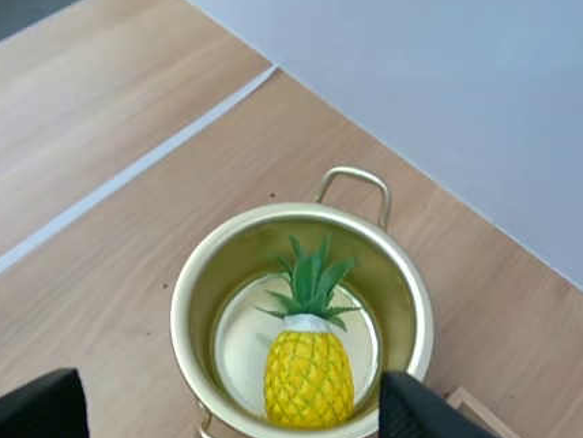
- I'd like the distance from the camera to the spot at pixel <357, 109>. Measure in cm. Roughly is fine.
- The camera is 50 centimeters from the spot at pixel <357, 109>.
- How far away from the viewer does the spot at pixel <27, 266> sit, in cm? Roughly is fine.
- 41 centimeters from the camera.
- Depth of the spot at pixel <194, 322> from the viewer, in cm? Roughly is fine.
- Somewhere near 34 centimeters.
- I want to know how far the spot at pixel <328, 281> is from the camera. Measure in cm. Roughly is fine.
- The spot at pixel <328, 281> sits about 36 centimeters away.
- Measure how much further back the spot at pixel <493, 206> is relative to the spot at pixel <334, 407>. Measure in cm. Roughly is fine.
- The gap is 13 centimeters.
